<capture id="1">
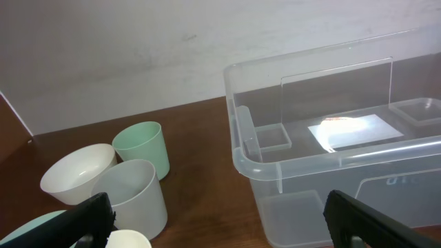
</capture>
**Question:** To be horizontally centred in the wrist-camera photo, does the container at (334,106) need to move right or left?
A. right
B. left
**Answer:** B

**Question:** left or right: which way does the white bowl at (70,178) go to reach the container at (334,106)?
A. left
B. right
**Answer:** B

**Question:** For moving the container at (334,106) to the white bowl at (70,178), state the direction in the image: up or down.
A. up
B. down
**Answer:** B

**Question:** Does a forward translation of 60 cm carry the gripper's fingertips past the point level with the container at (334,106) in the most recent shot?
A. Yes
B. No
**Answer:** A

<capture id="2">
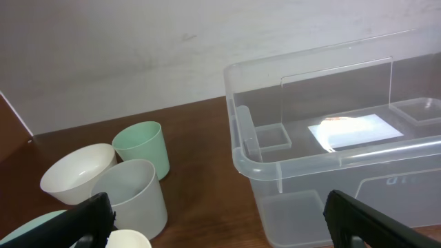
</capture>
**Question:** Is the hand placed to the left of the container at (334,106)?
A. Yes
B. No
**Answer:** A

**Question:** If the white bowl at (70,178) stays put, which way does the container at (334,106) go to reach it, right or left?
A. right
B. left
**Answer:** B

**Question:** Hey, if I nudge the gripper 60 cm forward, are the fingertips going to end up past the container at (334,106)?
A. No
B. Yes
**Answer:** B

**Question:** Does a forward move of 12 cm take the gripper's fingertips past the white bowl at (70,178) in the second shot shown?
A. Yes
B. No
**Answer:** B

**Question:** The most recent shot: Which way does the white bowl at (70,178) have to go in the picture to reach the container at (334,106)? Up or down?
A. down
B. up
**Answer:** B

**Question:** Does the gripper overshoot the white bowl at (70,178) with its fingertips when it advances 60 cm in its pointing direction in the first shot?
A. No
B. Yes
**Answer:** B

